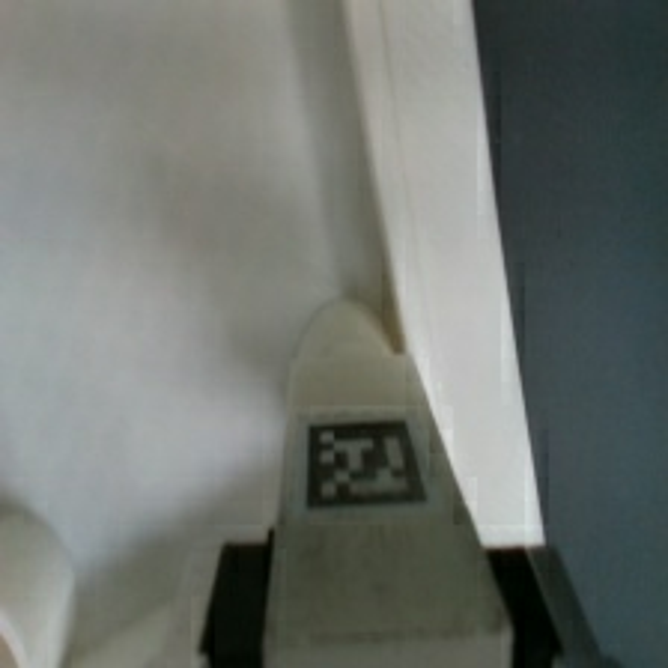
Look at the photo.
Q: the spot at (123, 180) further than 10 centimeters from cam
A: yes
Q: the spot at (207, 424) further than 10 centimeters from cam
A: yes
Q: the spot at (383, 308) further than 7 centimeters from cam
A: yes
